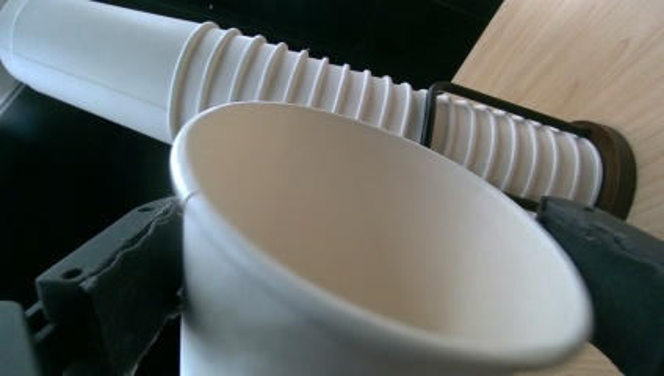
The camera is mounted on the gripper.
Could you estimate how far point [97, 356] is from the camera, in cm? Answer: 5.6 centimeters
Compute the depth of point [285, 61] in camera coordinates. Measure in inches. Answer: 8.0 inches
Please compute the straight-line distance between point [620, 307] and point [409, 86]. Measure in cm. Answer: 16.9 centimeters
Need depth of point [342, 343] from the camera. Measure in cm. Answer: 5.0 centimeters
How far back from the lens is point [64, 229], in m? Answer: 1.222 meters
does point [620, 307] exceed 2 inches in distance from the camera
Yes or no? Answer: yes
